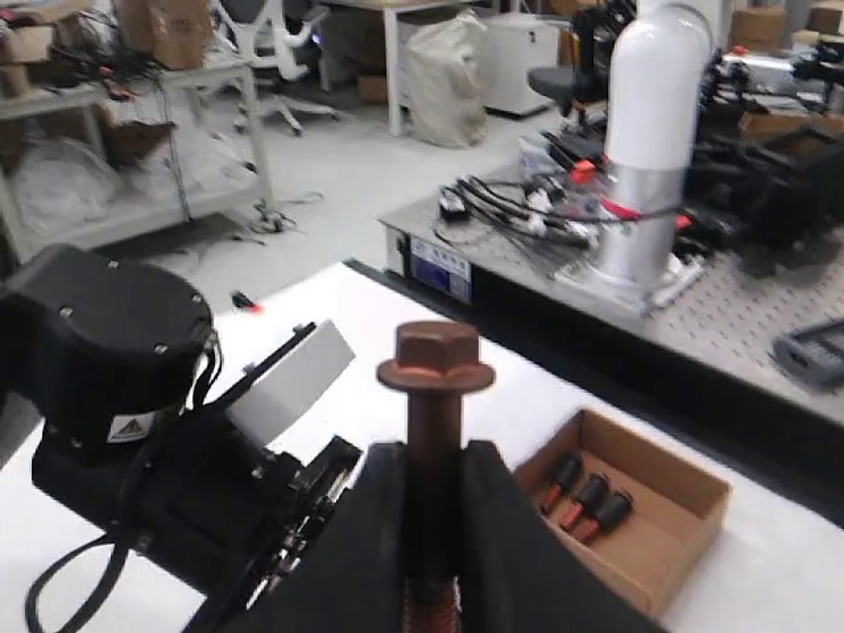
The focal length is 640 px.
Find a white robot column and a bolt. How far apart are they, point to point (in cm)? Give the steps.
White robot column: pixel (661, 56), depth ~ 67.6 cm
Bolt: pixel (438, 368), depth ~ 9.7 cm
Offset in the image plane ~ 35.1 cm
Depth offset = 67.6 - 9.7 = 57.9 cm
Total distance = sqrt(offset in the image plane**2 + depth offset**2) = sqrt(35.1**2 + 57.9**2) = 67.7 cm
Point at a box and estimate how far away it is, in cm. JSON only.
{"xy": [646, 559], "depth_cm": 54.4}
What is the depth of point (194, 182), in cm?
267.3
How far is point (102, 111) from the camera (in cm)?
270.6
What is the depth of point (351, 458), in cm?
27.9
